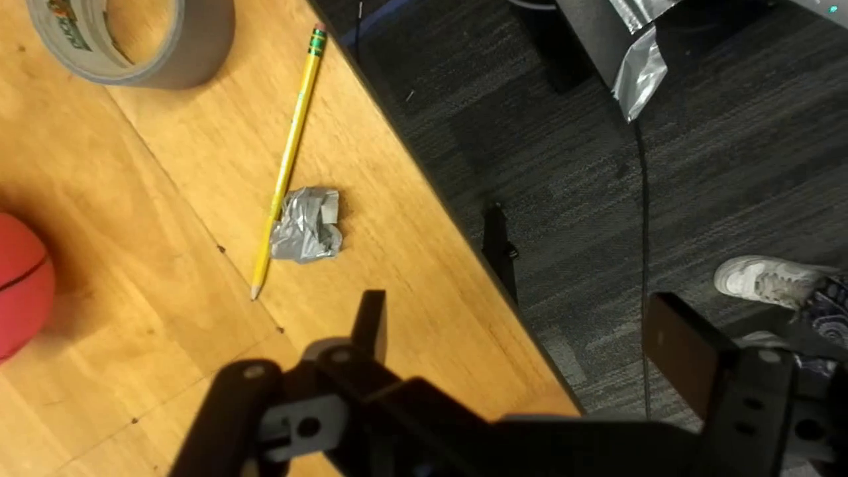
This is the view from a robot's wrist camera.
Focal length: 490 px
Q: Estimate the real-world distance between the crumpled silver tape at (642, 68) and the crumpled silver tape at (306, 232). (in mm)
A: ~307 mm
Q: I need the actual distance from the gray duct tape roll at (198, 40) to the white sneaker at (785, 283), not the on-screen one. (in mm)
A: ~1263 mm
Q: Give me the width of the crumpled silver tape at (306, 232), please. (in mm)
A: ~42 mm
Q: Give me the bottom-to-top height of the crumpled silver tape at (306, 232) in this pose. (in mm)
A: ~21 mm
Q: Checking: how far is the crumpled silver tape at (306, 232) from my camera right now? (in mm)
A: ~303 mm
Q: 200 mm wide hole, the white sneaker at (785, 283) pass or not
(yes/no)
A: Yes
